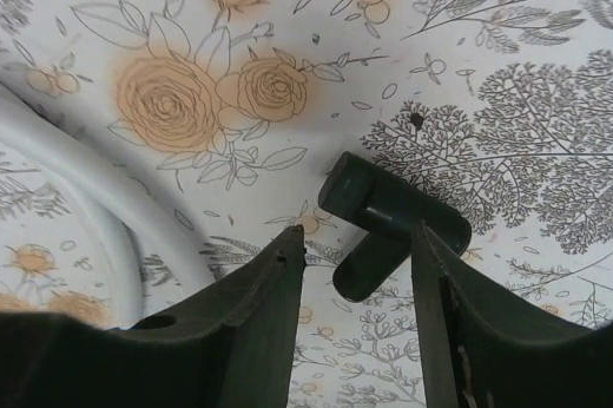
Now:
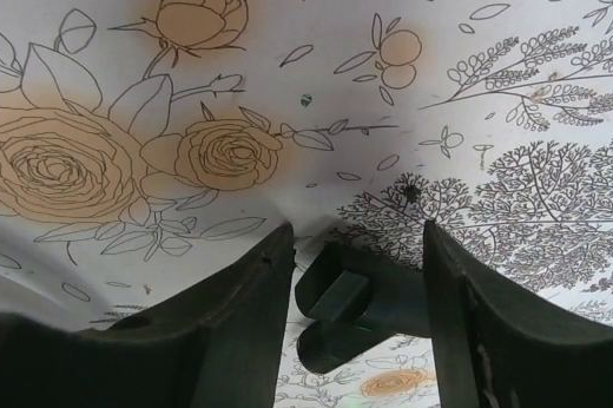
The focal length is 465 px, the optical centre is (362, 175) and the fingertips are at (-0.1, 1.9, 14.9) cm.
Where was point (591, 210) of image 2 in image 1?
[603, 140]
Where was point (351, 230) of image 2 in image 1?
[377, 161]
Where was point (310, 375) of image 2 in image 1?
[380, 342]
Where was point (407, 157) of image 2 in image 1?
[403, 85]
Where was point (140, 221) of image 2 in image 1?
[220, 150]
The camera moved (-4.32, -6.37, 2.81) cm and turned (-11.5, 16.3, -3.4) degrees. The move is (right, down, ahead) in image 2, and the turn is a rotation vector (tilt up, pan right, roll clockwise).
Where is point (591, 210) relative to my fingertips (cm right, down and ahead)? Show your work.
In image 1: (603, 140)
Lens distortion: small
With the camera's turn undone = (603, 140) rotated by (11.5, -16.3, 3.4) degrees = (462, 61)
Shift in y = 61 − 210 = -149 px
Pixels from centre = 61 − 175 = -114 px
Depth = (focal length × move down − pixels from centre × move ahead) / shift = (465 × (-6.37) − (-114) × 2.81) / (-149) = (-2962.05 − (-320.34)) / (-149) = -2641.71 / (-149) = 17.7 cm
Right of the camera = (x − centre x) × depth / focal length = (591 − 362) × 17.7 / 465 = 8.7 cm
Down from the camera = (y − centre y) × depth / focal length = (210 − 175) × 17.7 / 465 = 1.3 cm
Offset = (right, down, depth) − fingertips = (8.7, 1.3, 17.7) − (-0.1, 1.9, 14.9) = (8.8, -0.6, 2.8) cm
Would the fingertips close on that exact spot? no
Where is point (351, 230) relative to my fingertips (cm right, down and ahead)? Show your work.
In image 1: (377, 161)
Lens distortion: small
With the camera's turn undone = (377, 161) rotated by (11.5, -16.3, 3.4) degrees = (244, 60)
Shift in y = 60 − 230 = -170 px
Pixels from centre = 60 − 175 = -115 px
Depth = (focal length × move down − pixels from centre × move ahead) / shift = (465 × (-6.37) − (-115) × 2.81) / (-170) = (-2962.05 − (-323.15)) / (-170) = -2638.9 / (-170) = 15.5 cm
Right of the camera = (x − centre x) × depth / focal length = (351 − 362) × 15.5 / 465 = -0.4 cm
Down from the camera = (y − centre y) × depth / focal length = (230 − 175) × 15.5 / 465 = 1.8 cm
Offset = (right, down, depth) − fingertips = (-0.4, 1.8, 15.5) − (-0.1, 1.9, 14.9) = (-0.3, -0.1, 0.6) cm
Would the fingertips close on that exact spot? yes
